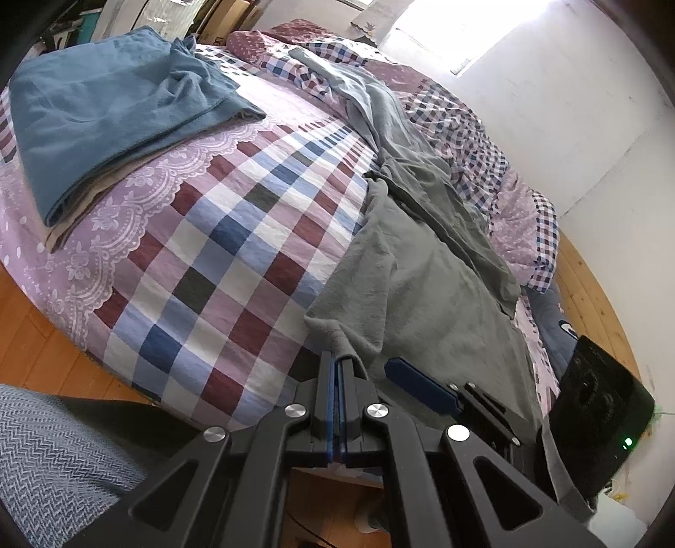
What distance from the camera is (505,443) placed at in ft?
0.384

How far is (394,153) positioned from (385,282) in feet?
1.644

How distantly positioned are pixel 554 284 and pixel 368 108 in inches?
47.33

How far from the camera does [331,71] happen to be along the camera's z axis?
555 mm

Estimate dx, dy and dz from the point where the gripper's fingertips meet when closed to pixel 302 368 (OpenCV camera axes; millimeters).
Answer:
(-22, 21, 53)

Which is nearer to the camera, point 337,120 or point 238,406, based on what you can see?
point 238,406

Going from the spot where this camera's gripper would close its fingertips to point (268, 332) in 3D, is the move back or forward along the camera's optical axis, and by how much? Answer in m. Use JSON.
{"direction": "forward", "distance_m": 0.048}

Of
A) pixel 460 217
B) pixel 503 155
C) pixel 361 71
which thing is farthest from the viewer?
pixel 503 155

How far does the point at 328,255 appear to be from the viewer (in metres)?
0.211

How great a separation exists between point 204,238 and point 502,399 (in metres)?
0.376

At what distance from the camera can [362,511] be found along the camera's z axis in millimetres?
488

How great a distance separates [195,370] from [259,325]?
55 millimetres

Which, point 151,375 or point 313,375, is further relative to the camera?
point 313,375

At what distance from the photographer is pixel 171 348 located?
5.58 inches

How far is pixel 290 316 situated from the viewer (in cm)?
18.6

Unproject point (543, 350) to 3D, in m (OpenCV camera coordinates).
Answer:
(0.772, 0.214, 0.698)

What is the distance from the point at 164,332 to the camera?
0.142 metres

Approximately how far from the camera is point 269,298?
0.595 ft

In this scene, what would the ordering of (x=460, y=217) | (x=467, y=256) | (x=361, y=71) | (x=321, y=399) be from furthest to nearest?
(x=361, y=71), (x=460, y=217), (x=467, y=256), (x=321, y=399)

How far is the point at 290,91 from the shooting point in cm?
52.4

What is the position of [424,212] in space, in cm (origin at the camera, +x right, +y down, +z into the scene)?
(14.7, -12.8, 38.6)

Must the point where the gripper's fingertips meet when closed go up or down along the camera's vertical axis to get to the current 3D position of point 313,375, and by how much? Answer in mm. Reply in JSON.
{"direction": "down", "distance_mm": 27}

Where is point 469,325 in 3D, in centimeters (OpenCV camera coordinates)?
(17.2, 4.2, 29.1)

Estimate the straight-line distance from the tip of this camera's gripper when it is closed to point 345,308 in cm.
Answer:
6.2

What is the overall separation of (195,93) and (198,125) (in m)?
0.037

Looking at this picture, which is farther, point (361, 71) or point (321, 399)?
point (361, 71)

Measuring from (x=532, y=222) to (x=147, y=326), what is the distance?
1216mm
